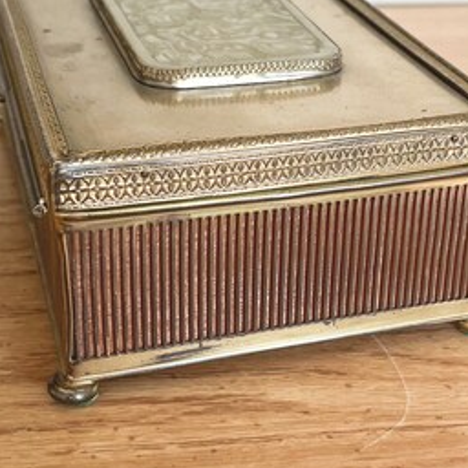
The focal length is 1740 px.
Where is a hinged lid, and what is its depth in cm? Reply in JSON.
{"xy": [222, 119], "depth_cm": 37.1}
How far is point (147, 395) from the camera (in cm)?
37.1
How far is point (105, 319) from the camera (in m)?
0.36
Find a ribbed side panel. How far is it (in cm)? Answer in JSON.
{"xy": [276, 265], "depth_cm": 37.2}
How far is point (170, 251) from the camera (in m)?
0.36
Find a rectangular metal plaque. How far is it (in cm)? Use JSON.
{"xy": [209, 28], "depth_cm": 41.4}
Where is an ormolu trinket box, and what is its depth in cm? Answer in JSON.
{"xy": [234, 156], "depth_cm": 35.8}
